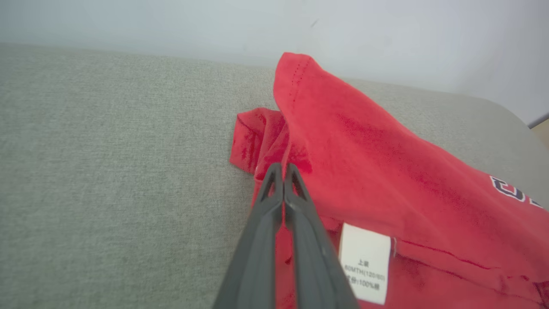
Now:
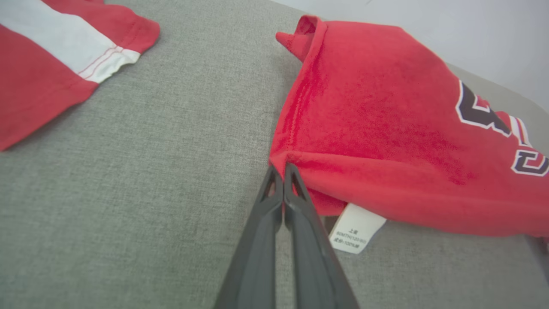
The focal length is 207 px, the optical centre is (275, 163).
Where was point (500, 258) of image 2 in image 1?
out of view
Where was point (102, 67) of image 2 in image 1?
out of view
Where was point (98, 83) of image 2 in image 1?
out of view
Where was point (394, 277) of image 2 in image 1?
out of view
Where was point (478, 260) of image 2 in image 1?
out of view
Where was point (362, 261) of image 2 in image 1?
out of view
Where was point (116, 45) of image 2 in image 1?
out of view
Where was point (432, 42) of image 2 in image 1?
[376, 60]
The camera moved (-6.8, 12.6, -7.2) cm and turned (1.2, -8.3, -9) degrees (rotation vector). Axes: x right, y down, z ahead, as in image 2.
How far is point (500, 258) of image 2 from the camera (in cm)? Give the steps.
Match in image 1: out of view, so can't triangulate
Depth by eye ≈ 16.7 cm
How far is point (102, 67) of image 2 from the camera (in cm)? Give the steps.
Match in image 1: out of view, so can't triangulate
Depth by eye ≈ 13.9 cm
